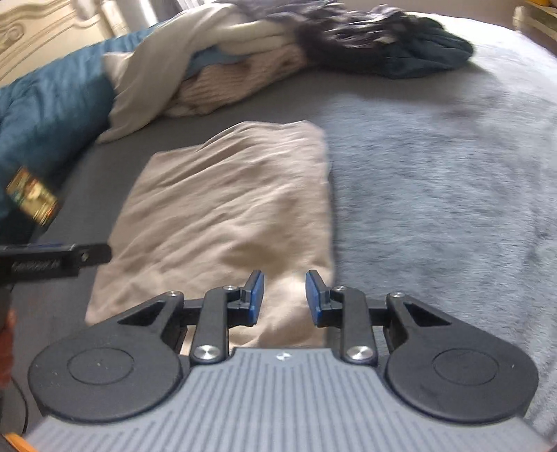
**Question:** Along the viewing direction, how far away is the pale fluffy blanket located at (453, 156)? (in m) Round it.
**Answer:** 0.25

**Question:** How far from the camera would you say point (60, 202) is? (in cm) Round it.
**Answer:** 48

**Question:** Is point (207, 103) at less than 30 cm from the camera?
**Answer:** No.

